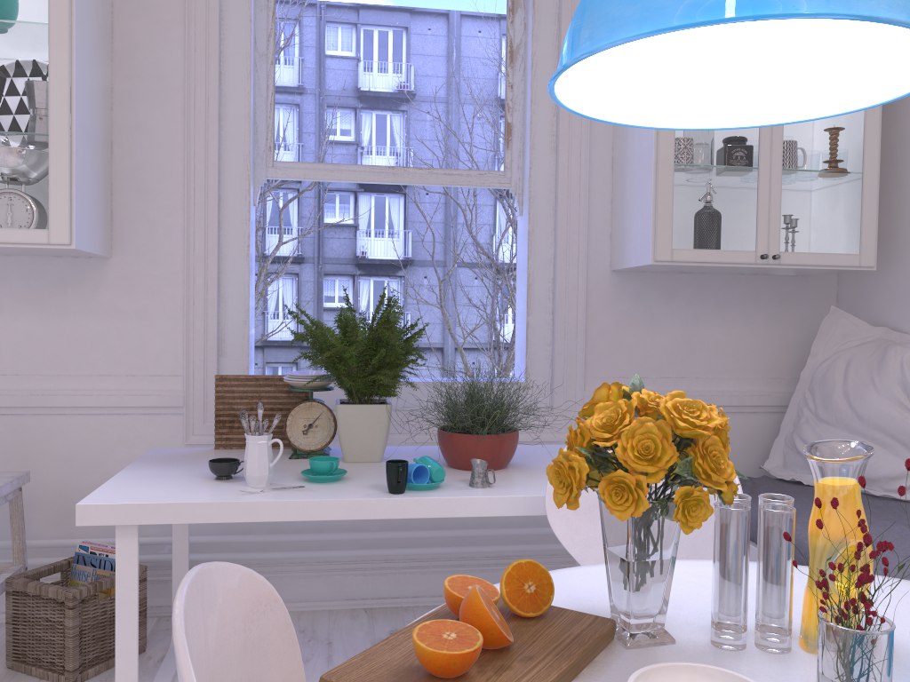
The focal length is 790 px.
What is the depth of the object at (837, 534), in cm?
105.3
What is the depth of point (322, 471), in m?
2.04
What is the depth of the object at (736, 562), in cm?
106.4
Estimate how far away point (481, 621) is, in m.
0.95
